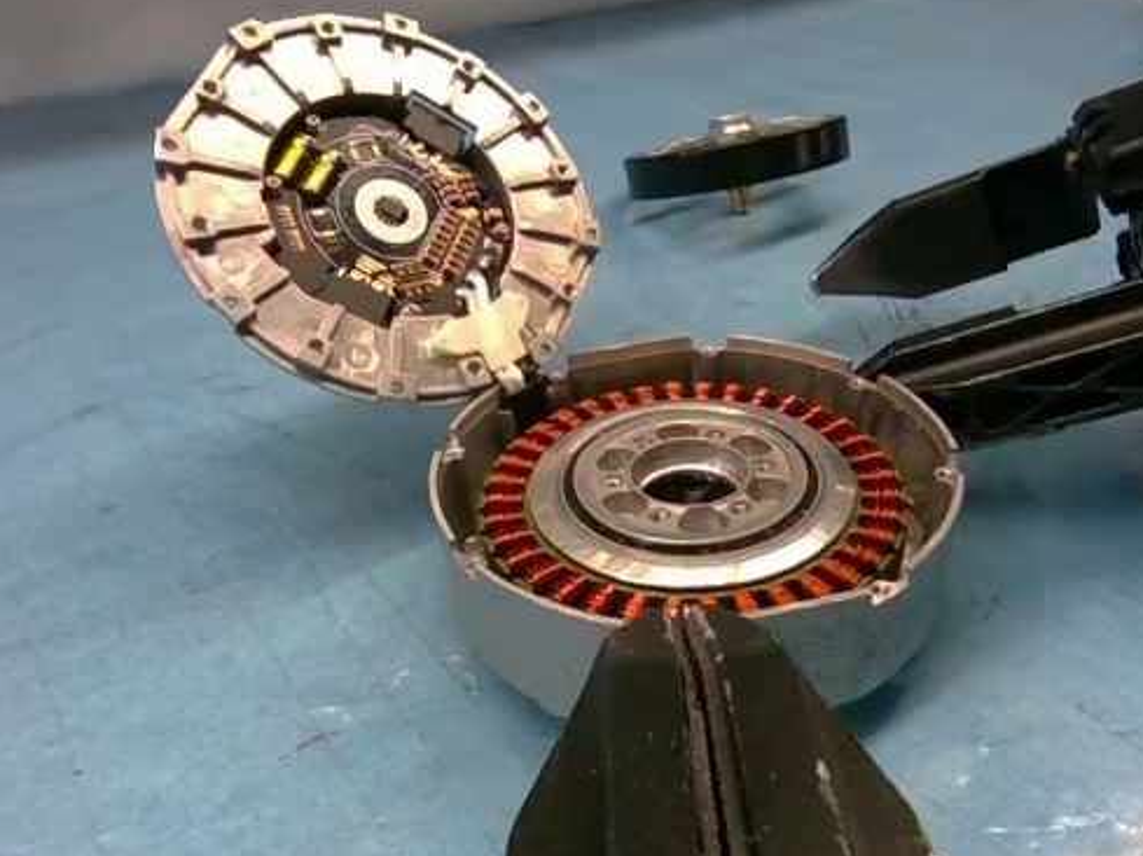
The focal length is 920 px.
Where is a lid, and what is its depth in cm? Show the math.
Pixel: (375, 204)
Edges: (192, 85), (561, 336)
Size in the image = sqrt((561 - 192)^2 + (336 - 85)^2) = 446 px
Physical size: about 8.9 cm
Distance = focal length * physical size / size in the image = 920 * 8.9 / 446 = 18.4 cm
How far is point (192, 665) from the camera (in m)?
0.180
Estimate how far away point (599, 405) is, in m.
0.198
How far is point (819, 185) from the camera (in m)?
0.342
